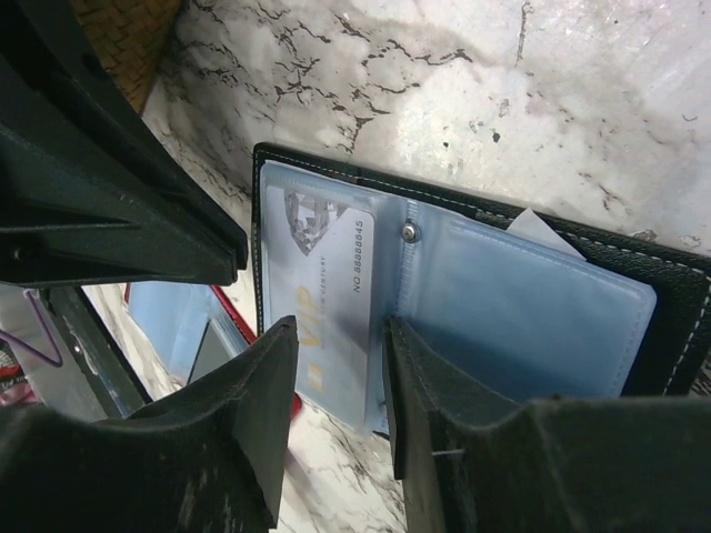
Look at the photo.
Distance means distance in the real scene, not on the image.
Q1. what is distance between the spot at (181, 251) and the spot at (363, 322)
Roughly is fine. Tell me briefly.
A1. roughly 7 cm

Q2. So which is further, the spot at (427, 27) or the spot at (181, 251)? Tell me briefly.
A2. The spot at (181, 251), it's more distant.

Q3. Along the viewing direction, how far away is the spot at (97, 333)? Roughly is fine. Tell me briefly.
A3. Estimated at 45 cm.

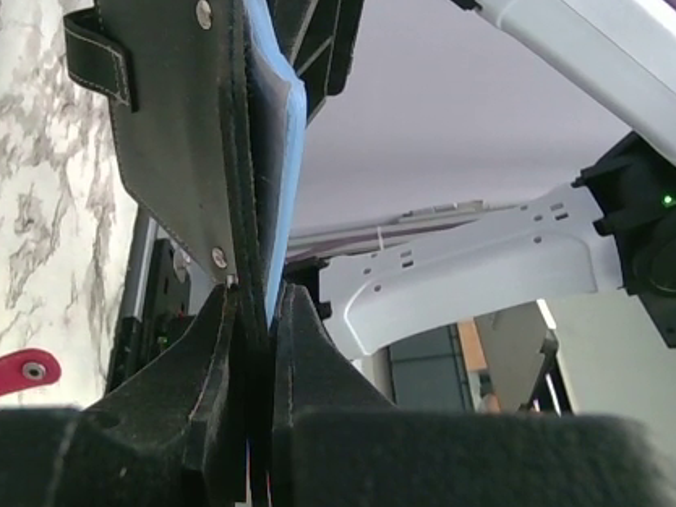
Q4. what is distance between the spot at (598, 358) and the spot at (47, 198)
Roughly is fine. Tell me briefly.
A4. roughly 297 cm

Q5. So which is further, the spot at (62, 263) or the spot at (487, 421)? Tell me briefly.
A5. The spot at (62, 263), it's more distant.

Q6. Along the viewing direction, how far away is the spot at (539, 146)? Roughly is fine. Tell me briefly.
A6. Estimated at 77 cm.

